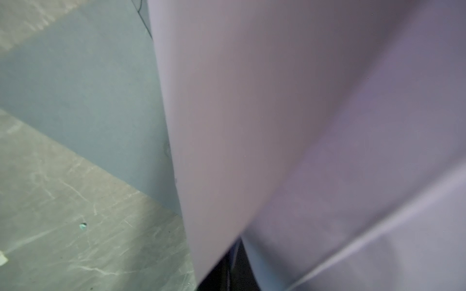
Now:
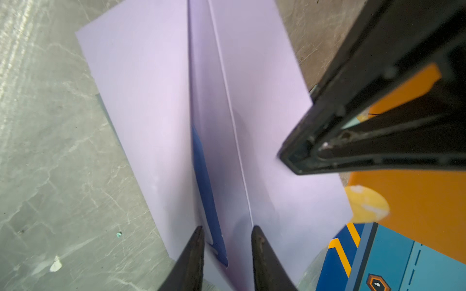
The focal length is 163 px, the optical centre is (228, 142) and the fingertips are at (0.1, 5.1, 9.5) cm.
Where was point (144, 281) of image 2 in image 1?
[111, 266]
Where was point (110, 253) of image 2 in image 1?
[71, 243]
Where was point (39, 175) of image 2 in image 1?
out of view
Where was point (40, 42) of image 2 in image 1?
out of view
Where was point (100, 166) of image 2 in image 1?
[57, 153]
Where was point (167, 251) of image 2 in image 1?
[138, 238]
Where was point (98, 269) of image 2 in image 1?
[56, 259]
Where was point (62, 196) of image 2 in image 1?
[3, 187]
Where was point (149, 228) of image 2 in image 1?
[120, 218]
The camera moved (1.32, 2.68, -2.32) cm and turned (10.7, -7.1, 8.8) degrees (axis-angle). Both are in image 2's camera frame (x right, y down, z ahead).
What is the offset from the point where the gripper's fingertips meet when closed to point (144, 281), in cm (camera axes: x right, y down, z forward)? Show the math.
In image 1: (111, 266)
Lens distortion: small
Without the rotation = (111, 266) rotated by (-10.7, 7.1, -8.8) degrees = (145, 328)
Parallax in y = 328 - 281 = 47 px
Pixels from centre = 328 - 142 = 186 px
Depth = (focal length * move down - pixels from centre * move ahead) / parallax = (163 * 2.68 - 186 * (-2.32)) / 47 = (436.84 - (-431.52)) / 47 = 868.36 / 47 = 18.5 cm
Right of the camera: about -9.5 cm
Down from the camera: about 14.8 cm
From the fingertips = (right, down, depth) - fingertips = (-9.5, 14.8, 18.5) - (0.1, 5.1, 9.5) = (-9.6, 9.7, 9.0) cm
Between the fingers? no
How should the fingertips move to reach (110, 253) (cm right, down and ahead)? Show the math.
In image 1: (71, 243)
Lens distortion: small
Without the rotation = (71, 243) rotated by (-10.7, 7.1, -8.8) degrees = (105, 301)
Parallax in y = 301 - 253 = 48 px
Pixels from centre = 301 - 142 = 159 px
Depth = (focal length * move down - pixels from centre * move ahead) / parallax = (163 * 2.68 - 159 * (-2.32)) / 48 = (436.84 - (-368.88)) / 48 = 805.72 / 48 = 16.8 cm
Right of the camera: about -12.1 cm
Down from the camera: about 10.7 cm
From the fingertips = (right, down, depth) - fingertips = (-12.1, 10.7, 16.8) - (0.1, 5.1, 9.5) = (-12.2, 5.6, 7.3) cm
Between the fingers? no
